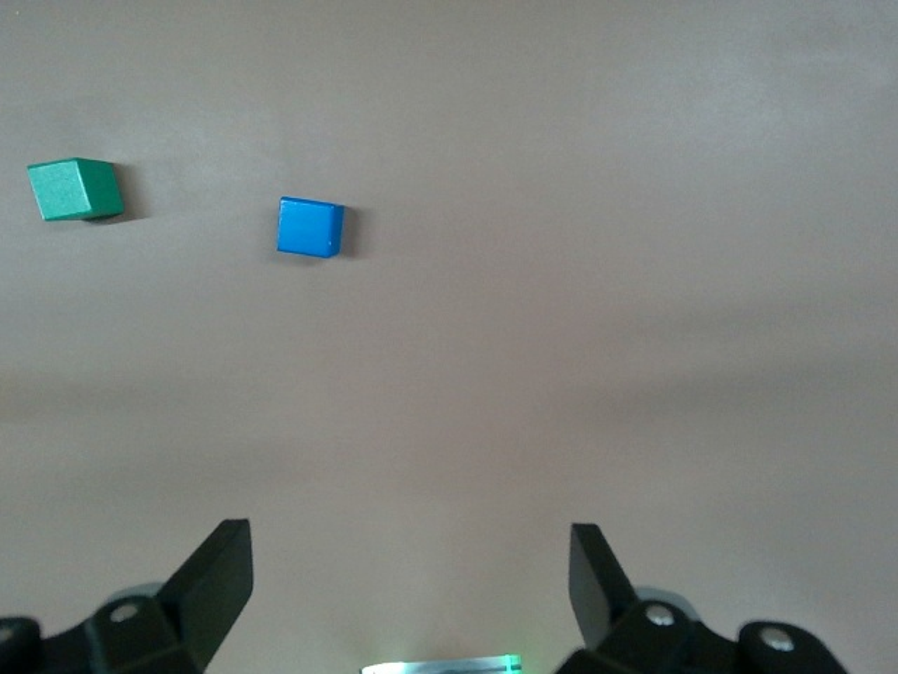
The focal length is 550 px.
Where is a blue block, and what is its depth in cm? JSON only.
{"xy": [310, 230], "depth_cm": 49.6}
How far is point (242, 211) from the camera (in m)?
0.538
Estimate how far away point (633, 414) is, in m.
0.578
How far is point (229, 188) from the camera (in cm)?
53.3
